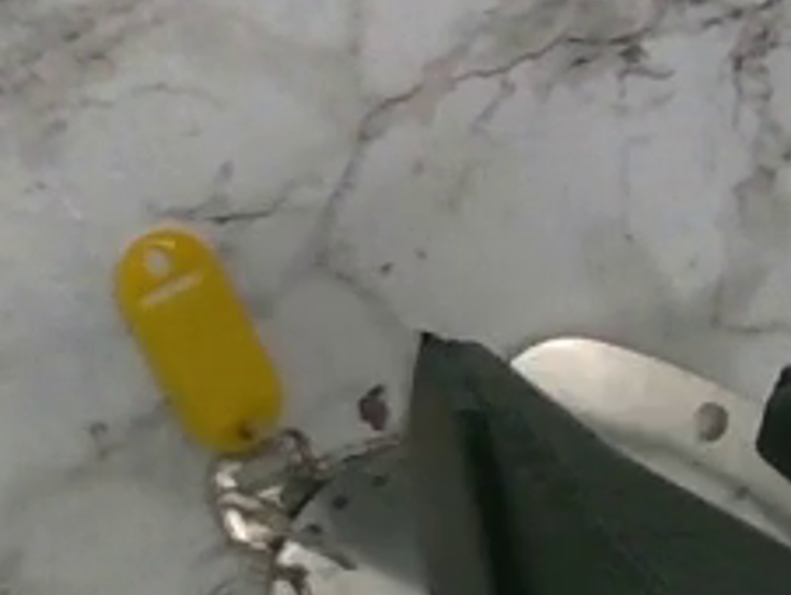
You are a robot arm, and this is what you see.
Question: Tell me how long the yellow key is, end to end. Answer in a sentence.
Answer: The object referred to as the yellow key is roughly 4.9 cm long.

Question: Would the yellow key go between two walls 0.99 cm apart? Yes or no?
Answer: No.

